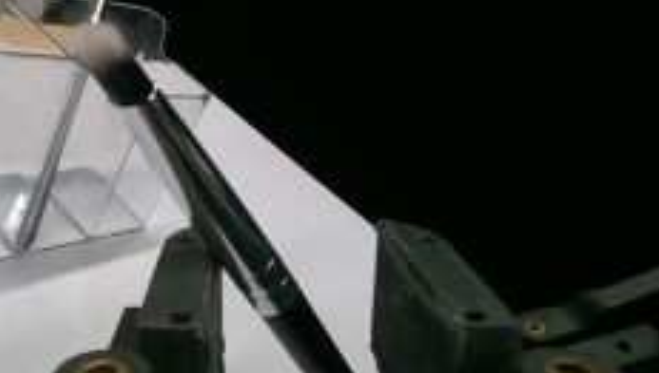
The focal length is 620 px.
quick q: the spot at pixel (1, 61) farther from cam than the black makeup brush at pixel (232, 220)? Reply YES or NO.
YES
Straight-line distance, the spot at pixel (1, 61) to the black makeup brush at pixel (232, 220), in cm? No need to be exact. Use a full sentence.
The estimated distance from the black makeup brush at pixel (232, 220) to the spot at pixel (1, 61) is 15 cm.
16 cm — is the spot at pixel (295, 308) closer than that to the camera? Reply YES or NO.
YES
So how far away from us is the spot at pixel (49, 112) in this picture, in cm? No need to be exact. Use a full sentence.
The photo places the spot at pixel (49, 112) at a depth of 22 cm.
